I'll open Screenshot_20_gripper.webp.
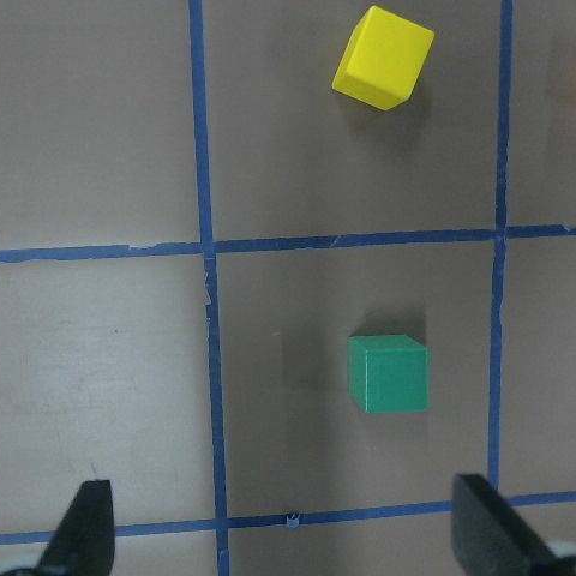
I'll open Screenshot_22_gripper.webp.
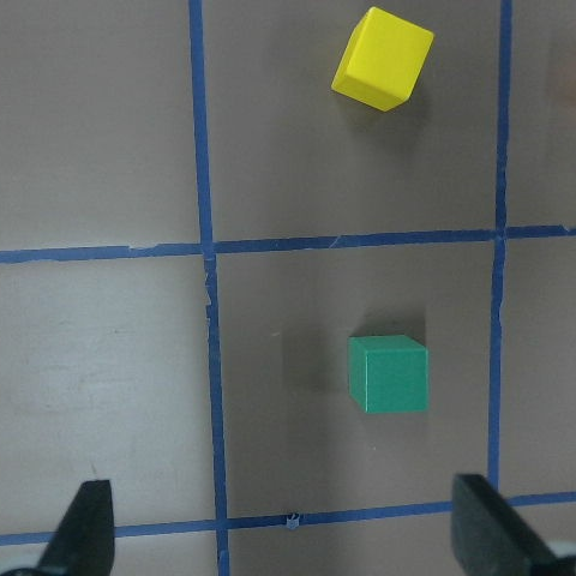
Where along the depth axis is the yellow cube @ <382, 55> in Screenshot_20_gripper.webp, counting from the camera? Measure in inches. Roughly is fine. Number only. 15
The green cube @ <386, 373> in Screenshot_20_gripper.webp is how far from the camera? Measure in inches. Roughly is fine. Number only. 16
